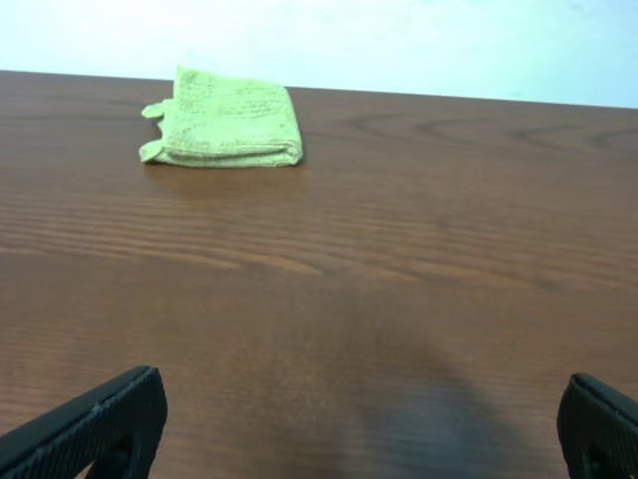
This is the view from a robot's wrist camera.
What distance is the green cloth seen at x=227, y=120 from the camera at? Roughly is fine. Answer in a sentence.
Answer:
Along the camera's viewing axis, the green cloth seen at x=227, y=120 is 44 cm out.
how much to nudge the hand left or right for the green cloth seen at x=227, y=120
Roughly is fine. Answer in a sentence.
Answer:
The lateral move that lines the hand up with the green cloth seen at x=227, y=120 is 13 cm left.
